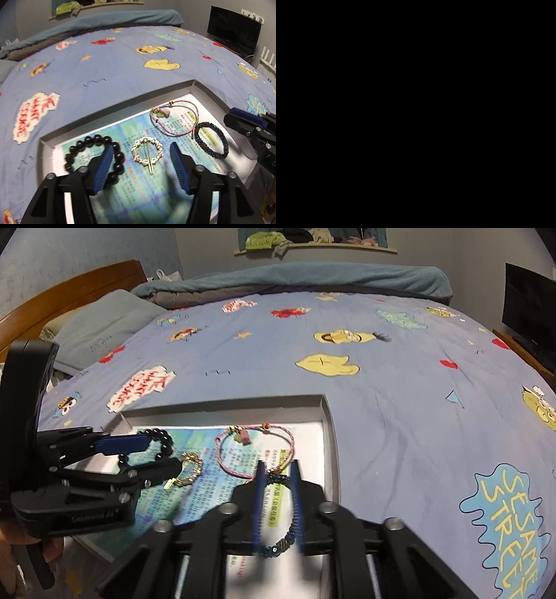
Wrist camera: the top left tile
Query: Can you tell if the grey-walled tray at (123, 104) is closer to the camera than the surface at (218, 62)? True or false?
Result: true
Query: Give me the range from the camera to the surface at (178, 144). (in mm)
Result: 156 mm
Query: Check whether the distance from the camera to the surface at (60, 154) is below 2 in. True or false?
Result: false
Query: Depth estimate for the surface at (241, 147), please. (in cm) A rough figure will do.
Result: 13 cm
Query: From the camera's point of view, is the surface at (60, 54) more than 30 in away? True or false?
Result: false
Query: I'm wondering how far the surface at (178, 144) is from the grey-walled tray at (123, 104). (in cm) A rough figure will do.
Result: 10 cm
